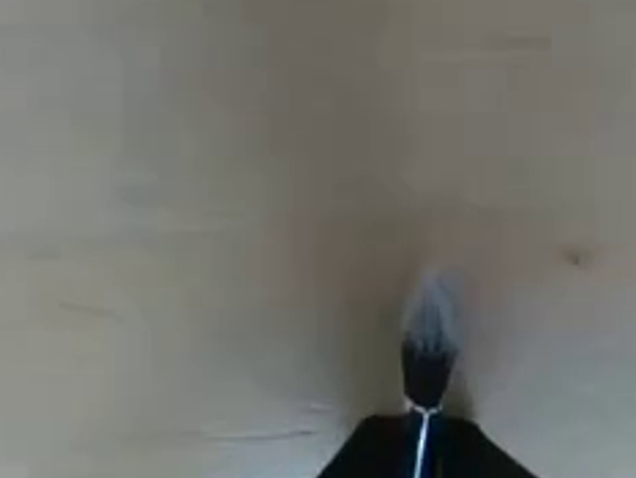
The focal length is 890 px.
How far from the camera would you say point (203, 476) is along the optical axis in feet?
0.302

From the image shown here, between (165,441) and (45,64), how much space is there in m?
0.039

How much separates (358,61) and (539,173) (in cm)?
1.9

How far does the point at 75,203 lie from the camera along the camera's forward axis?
0.260 ft

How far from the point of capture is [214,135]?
3.03 inches

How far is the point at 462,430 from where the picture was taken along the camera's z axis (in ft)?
0.304

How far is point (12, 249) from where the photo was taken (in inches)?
3.19

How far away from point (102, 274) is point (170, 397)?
0.015 metres

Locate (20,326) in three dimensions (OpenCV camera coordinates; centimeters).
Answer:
(-2.8, 0.8, 8.4)

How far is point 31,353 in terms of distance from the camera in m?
0.085

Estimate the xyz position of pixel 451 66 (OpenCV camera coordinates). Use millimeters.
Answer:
(11, -14, 75)

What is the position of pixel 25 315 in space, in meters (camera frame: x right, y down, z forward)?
(-0.027, 0.007, 0.084)

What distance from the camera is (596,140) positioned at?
0.255 ft

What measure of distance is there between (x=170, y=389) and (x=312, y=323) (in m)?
0.016

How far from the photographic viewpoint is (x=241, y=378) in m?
0.087

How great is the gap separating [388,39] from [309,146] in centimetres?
1.1

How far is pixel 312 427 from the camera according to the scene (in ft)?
0.294

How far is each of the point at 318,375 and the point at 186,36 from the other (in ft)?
0.113
